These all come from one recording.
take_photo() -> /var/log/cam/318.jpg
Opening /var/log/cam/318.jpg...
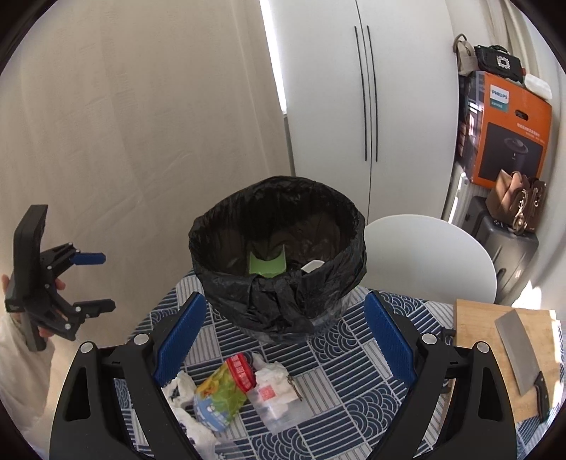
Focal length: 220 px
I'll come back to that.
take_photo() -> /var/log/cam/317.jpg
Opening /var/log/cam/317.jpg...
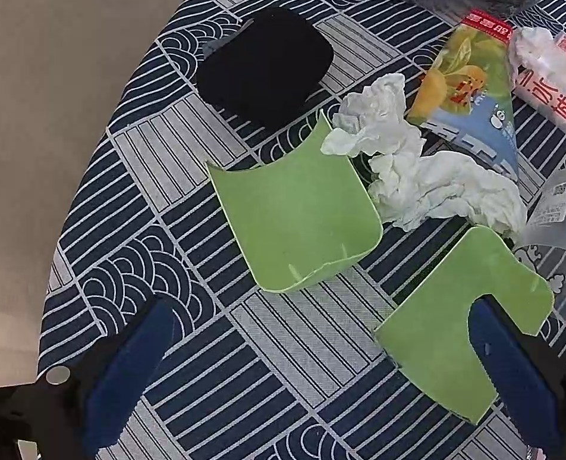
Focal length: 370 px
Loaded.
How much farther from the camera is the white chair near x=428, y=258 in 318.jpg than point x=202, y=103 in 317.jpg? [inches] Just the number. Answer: 6.6
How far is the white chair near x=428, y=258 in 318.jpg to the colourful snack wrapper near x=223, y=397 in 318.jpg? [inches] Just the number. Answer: 19.4
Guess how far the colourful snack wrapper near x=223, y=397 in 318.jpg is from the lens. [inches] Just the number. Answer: 9.1
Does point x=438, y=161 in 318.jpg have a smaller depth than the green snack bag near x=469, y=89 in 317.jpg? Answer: no
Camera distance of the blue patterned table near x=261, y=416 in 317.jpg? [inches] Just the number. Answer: 7.1
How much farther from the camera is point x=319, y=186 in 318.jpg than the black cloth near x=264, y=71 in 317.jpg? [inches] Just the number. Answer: 5.7
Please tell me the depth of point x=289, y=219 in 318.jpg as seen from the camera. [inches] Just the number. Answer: 16.7
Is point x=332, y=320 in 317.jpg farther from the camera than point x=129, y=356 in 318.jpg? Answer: yes
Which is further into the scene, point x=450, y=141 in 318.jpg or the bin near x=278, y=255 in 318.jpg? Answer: point x=450, y=141 in 318.jpg
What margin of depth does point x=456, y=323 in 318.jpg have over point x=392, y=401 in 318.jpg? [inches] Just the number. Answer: 2.0
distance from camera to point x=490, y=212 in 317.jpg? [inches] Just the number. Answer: 7.1
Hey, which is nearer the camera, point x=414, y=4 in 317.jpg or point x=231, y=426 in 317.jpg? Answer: point x=231, y=426 in 317.jpg
